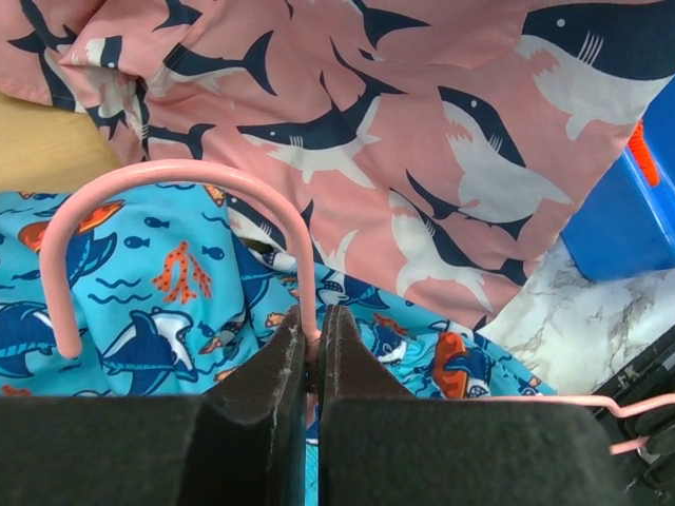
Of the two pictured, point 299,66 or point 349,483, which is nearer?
point 349,483

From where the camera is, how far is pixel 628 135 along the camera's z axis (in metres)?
0.193

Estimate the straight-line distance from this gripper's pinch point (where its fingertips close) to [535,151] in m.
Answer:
0.149

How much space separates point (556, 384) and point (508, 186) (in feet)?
0.954

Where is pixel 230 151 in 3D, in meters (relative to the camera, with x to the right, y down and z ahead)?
(-0.082, -0.078, 0.351)

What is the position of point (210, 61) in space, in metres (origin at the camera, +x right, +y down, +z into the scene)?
(-0.093, -0.140, 0.335)

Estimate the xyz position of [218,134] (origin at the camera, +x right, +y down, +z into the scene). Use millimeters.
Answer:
(-92, -92, 355)

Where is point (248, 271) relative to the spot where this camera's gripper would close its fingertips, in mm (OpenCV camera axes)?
(-56, -8, 164)

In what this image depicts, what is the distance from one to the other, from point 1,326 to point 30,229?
2.45 inches

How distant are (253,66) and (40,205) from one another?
0.581 ft

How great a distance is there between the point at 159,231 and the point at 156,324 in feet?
0.199

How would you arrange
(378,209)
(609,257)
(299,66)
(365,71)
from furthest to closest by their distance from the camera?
1. (609,257)
2. (378,209)
3. (299,66)
4. (365,71)

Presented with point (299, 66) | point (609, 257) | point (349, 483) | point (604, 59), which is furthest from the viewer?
point (609, 257)

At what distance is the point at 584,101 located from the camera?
0.648 feet

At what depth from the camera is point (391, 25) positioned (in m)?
0.227

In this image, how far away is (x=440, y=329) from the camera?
1.239ft

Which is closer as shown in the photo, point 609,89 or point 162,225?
point 609,89

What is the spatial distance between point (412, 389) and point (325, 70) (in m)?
0.244

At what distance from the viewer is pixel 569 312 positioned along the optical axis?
49.2cm

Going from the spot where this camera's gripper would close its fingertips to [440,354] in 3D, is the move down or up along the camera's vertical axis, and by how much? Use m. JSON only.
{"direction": "down", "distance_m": 0.058}

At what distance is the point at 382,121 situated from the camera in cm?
31.9

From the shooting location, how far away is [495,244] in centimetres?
30.8

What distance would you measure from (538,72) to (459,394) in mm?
229

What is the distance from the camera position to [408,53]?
0.243 m

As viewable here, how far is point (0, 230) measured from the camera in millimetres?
299

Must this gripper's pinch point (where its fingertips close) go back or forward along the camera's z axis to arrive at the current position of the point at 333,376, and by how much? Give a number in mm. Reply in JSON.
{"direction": "back", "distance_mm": 62}

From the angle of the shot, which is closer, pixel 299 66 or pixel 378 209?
pixel 299 66
